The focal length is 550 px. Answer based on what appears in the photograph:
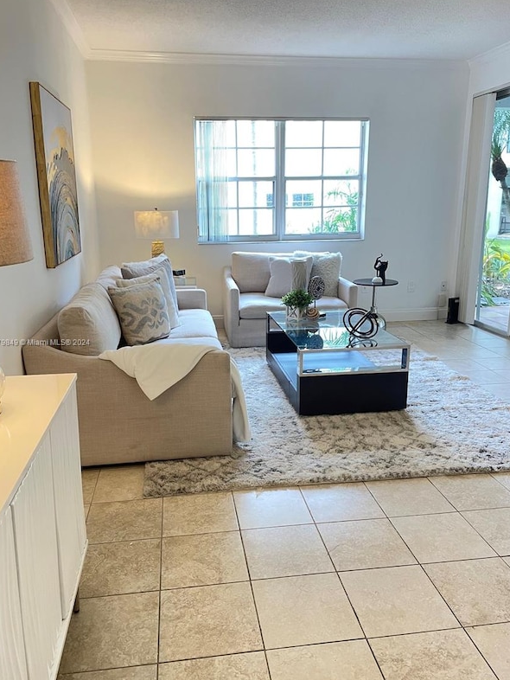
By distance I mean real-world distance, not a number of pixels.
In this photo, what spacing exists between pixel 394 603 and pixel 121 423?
1528mm

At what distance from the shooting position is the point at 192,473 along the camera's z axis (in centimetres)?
276

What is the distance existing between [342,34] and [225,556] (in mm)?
4246

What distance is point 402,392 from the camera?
11.5ft

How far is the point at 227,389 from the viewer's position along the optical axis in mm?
2834

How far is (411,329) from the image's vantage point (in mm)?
5812

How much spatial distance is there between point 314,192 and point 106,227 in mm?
2179

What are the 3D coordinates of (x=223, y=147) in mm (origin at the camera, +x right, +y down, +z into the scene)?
(-316, -1922, 5549)

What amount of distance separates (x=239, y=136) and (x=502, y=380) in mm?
3436

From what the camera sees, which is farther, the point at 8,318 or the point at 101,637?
the point at 8,318

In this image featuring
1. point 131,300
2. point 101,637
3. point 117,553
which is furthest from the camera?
point 131,300

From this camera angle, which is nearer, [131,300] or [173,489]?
[173,489]

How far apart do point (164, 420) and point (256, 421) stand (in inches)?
29.2

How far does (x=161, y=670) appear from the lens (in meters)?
1.64

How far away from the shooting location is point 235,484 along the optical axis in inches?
105

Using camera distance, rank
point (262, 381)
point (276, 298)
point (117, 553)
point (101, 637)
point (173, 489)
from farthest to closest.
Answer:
point (276, 298)
point (262, 381)
point (173, 489)
point (117, 553)
point (101, 637)

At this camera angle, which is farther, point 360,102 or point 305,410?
point 360,102

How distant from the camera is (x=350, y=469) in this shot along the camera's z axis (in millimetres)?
2808

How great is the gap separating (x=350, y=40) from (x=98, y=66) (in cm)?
229

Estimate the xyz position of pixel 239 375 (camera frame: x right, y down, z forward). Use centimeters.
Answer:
(-9, 19, 296)

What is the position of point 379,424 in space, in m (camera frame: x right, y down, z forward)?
(0.75, 0.51, 3.34)

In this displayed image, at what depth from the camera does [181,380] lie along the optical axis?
2.77m

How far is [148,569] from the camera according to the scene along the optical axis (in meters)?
2.08
